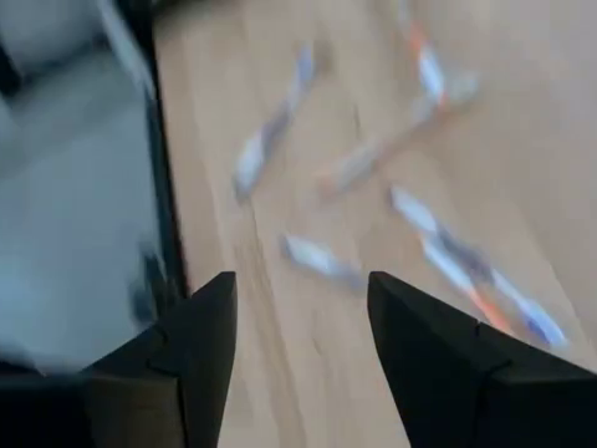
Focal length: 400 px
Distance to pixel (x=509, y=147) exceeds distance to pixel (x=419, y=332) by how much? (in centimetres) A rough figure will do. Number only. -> 29
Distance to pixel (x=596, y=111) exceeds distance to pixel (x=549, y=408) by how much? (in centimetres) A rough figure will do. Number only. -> 31
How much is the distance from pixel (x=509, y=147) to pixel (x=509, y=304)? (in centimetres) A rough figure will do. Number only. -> 14
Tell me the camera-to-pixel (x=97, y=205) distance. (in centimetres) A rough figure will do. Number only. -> 52
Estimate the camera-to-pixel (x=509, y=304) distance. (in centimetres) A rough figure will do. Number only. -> 33
